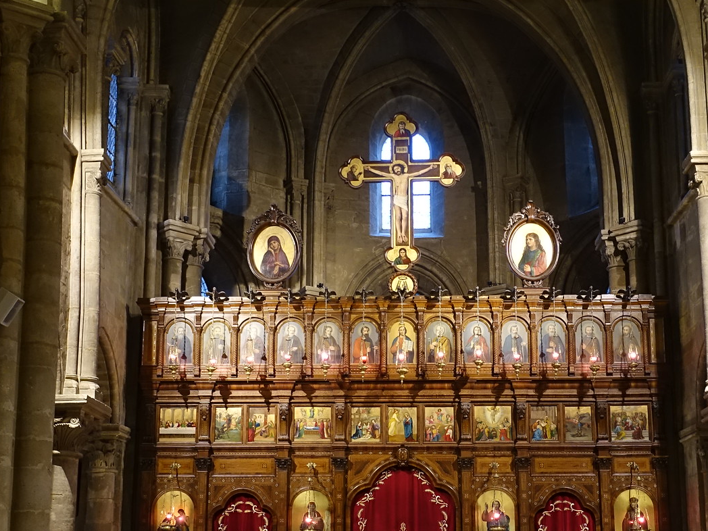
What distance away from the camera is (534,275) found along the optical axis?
21.5 metres

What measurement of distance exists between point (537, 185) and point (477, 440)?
9806mm

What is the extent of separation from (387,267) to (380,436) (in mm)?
8866

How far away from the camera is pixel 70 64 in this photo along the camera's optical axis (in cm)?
1382

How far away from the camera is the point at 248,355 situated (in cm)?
2107

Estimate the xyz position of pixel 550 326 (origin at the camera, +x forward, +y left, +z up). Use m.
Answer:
(21.00, -3.48, -1.08)

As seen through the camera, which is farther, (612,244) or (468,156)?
(468,156)

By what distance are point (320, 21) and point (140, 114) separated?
712 cm

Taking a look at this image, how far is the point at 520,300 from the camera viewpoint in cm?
2113

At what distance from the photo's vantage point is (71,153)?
696 inches

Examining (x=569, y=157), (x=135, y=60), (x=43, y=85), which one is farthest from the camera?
(x=569, y=157)

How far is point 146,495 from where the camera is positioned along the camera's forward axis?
67.7ft

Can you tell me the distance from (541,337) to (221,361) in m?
5.69

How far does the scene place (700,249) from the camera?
1842 centimetres

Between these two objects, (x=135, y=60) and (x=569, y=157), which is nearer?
(x=135, y=60)

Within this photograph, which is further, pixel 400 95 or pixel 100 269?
pixel 400 95

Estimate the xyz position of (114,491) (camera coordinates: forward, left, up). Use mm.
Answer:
(19726, 3972, -3751)

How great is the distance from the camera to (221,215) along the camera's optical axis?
27769mm

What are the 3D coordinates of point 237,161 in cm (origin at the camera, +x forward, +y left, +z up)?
(2845, 275, 246)

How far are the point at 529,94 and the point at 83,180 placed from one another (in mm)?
13373

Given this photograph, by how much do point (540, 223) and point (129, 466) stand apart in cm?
855

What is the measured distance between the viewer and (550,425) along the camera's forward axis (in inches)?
813

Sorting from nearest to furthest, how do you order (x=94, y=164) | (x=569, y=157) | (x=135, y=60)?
(x=94, y=164) → (x=135, y=60) → (x=569, y=157)
